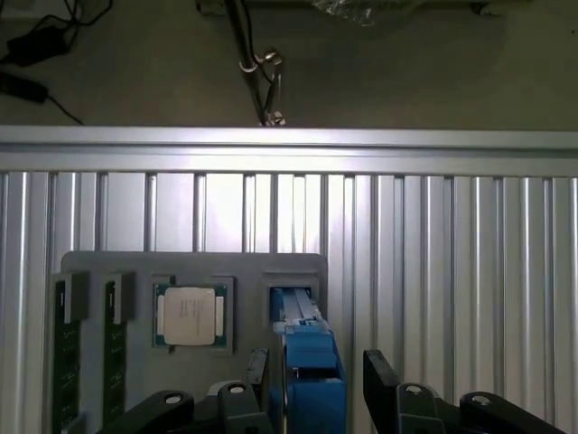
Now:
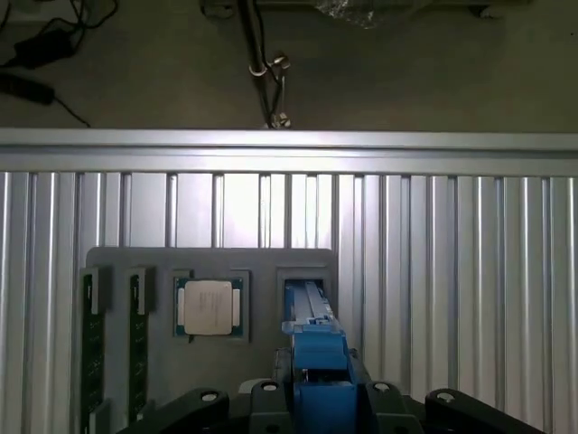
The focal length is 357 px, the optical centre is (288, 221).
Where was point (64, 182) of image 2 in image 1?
[36, 182]
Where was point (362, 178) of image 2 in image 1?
[353, 178]
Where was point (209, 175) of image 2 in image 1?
[191, 175]
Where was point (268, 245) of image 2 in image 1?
[253, 249]
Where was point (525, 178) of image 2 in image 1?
[525, 178]
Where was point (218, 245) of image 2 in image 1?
[200, 249]
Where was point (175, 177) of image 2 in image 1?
[155, 177]
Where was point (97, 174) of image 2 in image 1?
[72, 174]
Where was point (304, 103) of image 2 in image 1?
[301, 101]
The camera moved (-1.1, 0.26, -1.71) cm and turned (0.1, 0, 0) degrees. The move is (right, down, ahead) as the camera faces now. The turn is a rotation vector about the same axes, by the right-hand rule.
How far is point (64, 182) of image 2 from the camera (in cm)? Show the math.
Same point in image 1: (36, 182)
Lens distortion: small
Without the rotation = (36, 182) rotated by (-0.1, 0, 0) degrees = (36, 183)
Parallax in x = 36 - 64 = -28 px
Pixels from centre = 36 - 288 = -252 px
Depth = (focal length * move right - pixels from centre * move ahead) / parallax = (357 * (-1.1) - (-252) * (-1.71)) / (-28) = (-392.7 - 430.92) / (-28) = -823.62 / (-28) = 29.4 cm
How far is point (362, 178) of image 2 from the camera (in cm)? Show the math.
Same point in image 1: (353, 178)
Lens distortion: small
Without the rotation = (353, 178) rotated by (-0.1, 0, 0) degrees = (353, 179)
Parallax in x = 353 - 362 = -9 px, too small to triangulate
Depth by eye ≈ 30.3 cm
